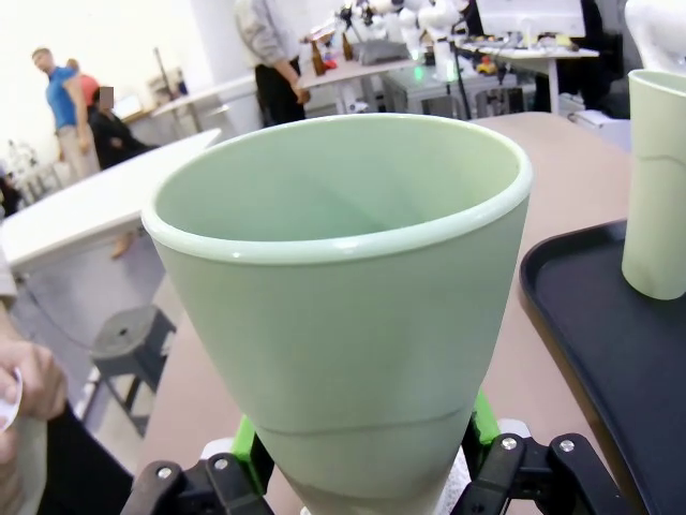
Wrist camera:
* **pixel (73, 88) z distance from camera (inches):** 83
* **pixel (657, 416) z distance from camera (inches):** 6
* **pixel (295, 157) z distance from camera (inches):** 4
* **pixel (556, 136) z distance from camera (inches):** 21
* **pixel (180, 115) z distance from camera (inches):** 129
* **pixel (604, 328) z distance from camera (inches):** 9
